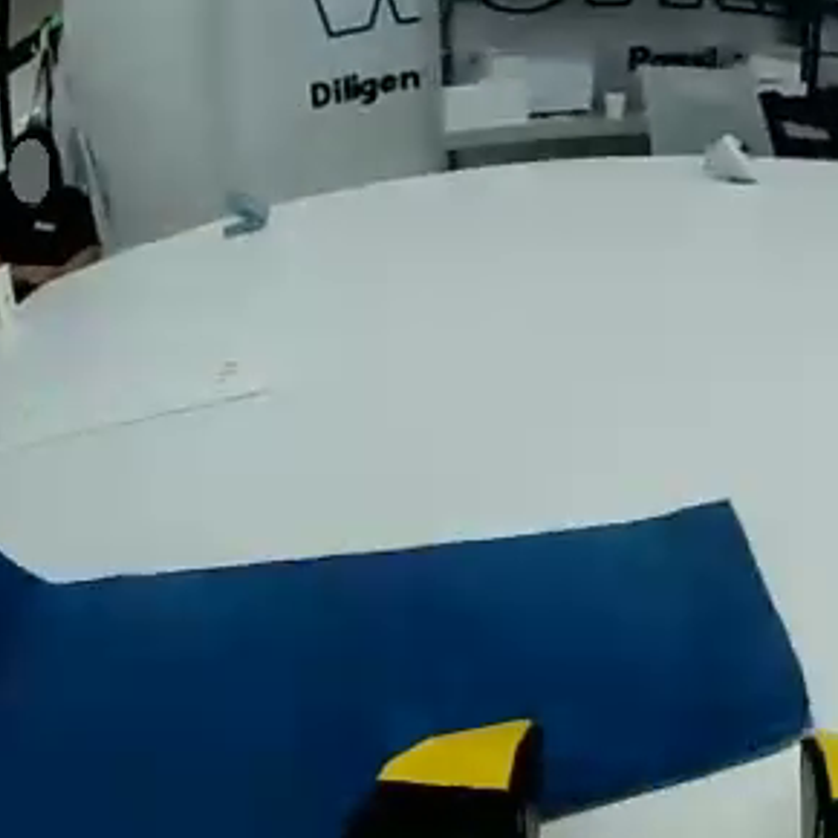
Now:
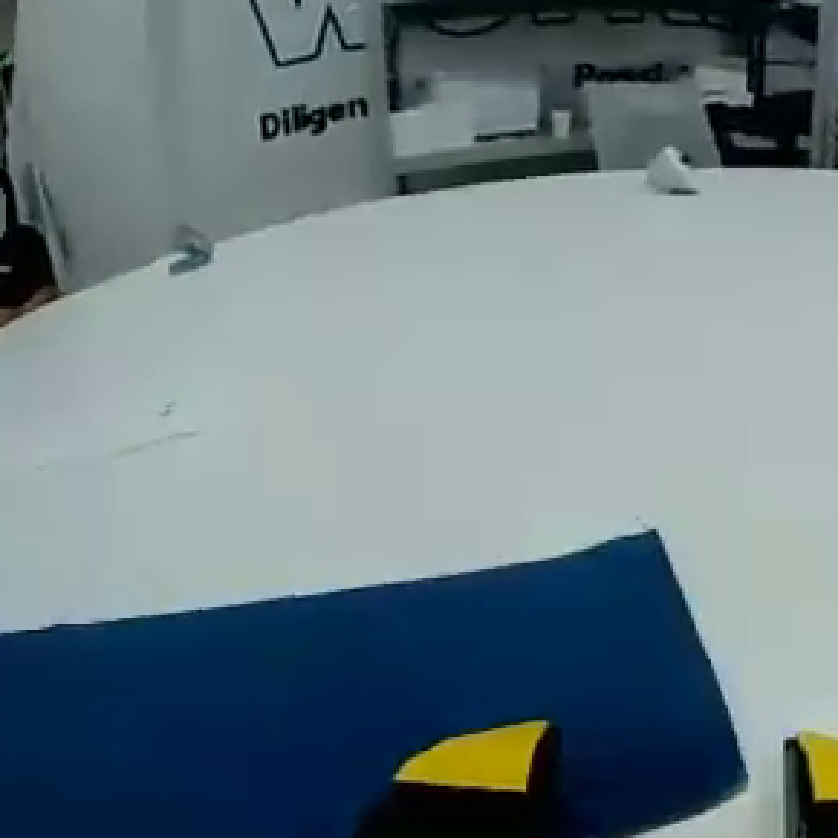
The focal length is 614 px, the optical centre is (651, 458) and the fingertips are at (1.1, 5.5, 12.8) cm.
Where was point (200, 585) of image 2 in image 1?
[260, 538]
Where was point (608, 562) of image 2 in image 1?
[680, 527]
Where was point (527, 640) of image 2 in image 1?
[588, 598]
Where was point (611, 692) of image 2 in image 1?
[665, 651]
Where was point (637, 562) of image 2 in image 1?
[710, 528]
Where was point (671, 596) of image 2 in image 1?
[743, 561]
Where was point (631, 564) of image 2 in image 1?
[704, 530]
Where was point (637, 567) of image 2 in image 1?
[709, 533]
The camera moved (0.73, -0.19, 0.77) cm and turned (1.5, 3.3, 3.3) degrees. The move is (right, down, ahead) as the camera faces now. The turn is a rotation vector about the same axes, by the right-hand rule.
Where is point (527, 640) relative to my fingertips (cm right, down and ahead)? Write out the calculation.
Same point in image 1: (588, 598)
Lens distortion: too large to triangulate
Depth by eye ~ 15.8 cm
Right of the camera ~ -3.4 cm
Down from the camera ~ 4.9 cm
From the fingertips = (right, down, depth) - fingertips = (-3.4, 4.9, 15.8) - (1.1, 5.5, 12.8) = (-4.5, -0.6, 3.0) cm
If I closed now, would that point be between the fingertips? no
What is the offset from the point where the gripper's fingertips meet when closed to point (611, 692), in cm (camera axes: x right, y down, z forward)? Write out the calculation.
Same point in image 1: (665, 651)
Lens distortion: too large to triangulate
Depth by eye ~ 14.5 cm
Right of the camera ~ -1.0 cm
Down from the camera ~ 5.8 cm
From the fingertips = (right, down, depth) - fingertips = (-1.0, 5.8, 14.5) - (1.1, 5.5, 12.8) = (-2.1, 0.3, 1.7) cm
If I closed now, would that point be between the fingertips? no
